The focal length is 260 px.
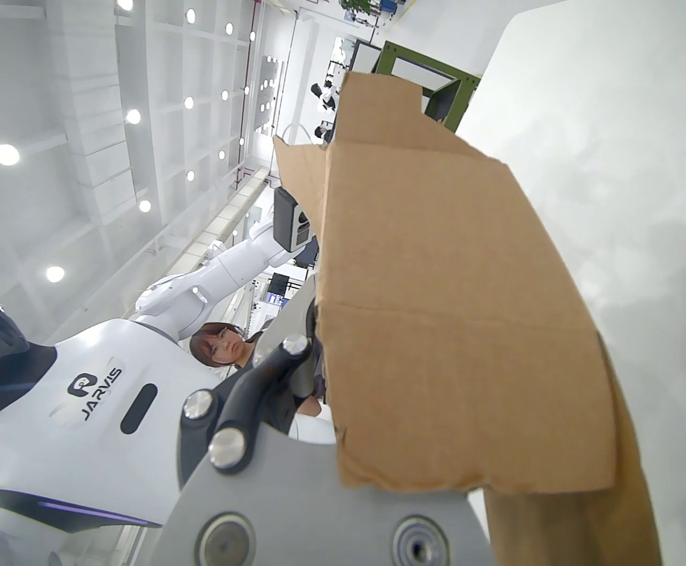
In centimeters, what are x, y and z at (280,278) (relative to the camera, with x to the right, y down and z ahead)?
(-128.1, 13.5, 609.4)

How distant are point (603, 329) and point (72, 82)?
5426 millimetres

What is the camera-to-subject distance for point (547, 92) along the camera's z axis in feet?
1.018

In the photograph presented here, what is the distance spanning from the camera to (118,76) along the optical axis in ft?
12.279

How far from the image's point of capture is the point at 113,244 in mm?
4323

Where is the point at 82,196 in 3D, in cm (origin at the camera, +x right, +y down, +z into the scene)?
(-403.5, -123.1, 386.7)

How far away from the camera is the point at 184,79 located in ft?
15.196

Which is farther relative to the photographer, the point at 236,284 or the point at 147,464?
the point at 236,284

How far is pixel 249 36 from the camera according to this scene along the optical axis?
594.1 centimetres

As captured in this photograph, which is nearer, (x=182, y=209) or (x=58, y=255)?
(x=58, y=255)

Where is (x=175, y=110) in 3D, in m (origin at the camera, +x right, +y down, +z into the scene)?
(-3.010, -3.097, 4.661)

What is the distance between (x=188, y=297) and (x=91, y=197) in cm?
504.9

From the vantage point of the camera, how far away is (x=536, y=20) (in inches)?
13.62

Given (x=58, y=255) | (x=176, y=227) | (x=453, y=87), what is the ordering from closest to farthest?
(x=453, y=87)
(x=58, y=255)
(x=176, y=227)

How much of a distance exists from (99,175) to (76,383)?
5212 mm

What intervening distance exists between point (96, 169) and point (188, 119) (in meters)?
2.193

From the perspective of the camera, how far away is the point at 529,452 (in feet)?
0.156

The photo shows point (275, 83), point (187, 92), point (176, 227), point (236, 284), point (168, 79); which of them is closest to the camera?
point (236, 284)

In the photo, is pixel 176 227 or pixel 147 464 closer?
pixel 147 464

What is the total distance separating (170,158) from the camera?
4.967 metres

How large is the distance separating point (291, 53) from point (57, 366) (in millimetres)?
7598

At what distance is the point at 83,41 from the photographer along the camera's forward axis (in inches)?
117.08

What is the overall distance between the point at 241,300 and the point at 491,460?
6380mm
